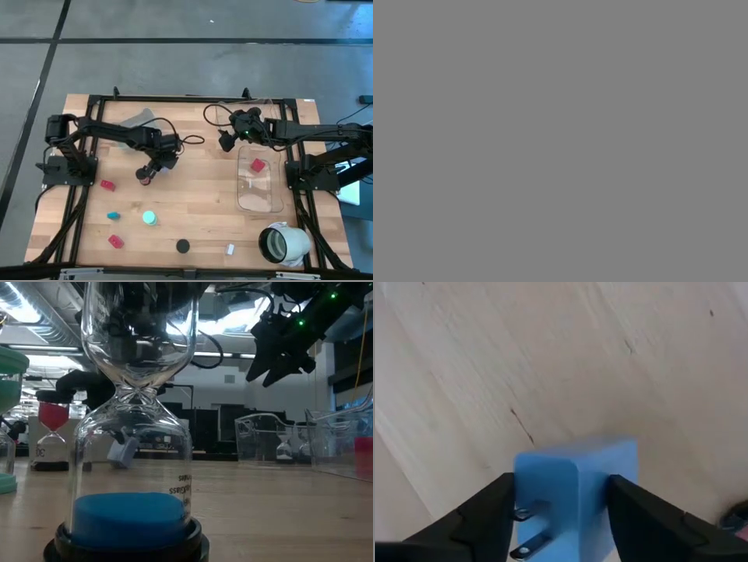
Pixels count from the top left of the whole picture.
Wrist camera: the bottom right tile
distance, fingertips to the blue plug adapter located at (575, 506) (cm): 1.8
